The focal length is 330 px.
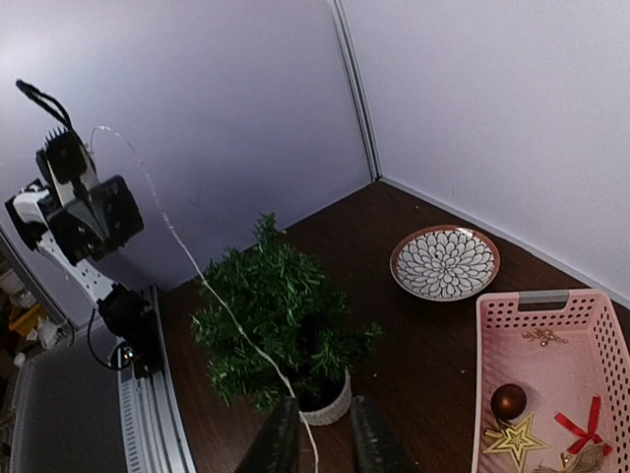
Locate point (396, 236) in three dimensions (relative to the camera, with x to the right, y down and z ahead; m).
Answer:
(0.171, 0.004, 0.737)

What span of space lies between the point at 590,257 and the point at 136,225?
28.28 inches

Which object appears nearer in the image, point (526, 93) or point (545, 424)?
point (545, 424)

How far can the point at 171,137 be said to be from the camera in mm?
706

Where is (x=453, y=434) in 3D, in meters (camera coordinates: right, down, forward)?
(0.032, 0.048, 0.066)

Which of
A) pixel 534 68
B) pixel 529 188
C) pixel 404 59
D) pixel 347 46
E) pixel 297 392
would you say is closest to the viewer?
pixel 297 392

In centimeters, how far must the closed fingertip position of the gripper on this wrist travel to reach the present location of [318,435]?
39.2

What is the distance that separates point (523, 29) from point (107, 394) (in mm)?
1018

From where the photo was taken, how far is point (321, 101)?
0.86 metres

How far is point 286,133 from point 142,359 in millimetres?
645

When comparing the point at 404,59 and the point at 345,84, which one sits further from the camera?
the point at 345,84

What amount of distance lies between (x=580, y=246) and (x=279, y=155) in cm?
73.3

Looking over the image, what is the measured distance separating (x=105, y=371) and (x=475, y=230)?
882 millimetres

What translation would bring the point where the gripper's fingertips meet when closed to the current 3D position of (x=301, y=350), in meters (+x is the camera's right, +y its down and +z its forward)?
(-0.018, 0.052, 0.203)

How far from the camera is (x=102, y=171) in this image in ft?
2.13

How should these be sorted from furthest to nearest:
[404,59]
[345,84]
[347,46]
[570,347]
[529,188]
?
[345,84]
[347,46]
[404,59]
[529,188]
[570,347]

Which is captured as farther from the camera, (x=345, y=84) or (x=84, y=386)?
(x=345, y=84)

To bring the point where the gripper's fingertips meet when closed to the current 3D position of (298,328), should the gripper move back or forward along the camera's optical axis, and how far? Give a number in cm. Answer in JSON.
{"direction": "forward", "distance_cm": 20.7}

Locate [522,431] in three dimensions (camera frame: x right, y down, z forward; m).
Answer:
(0.261, 0.253, 0.324)

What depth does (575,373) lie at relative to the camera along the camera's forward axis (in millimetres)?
353

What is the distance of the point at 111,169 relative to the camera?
659 mm

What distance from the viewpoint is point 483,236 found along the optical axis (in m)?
0.60

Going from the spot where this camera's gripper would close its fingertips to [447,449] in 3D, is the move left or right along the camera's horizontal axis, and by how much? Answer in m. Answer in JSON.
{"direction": "right", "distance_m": 0.030}

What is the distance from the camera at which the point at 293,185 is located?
91.5 cm

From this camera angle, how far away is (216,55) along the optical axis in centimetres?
67.6

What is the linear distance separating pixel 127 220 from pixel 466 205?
0.69m

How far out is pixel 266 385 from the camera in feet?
0.95
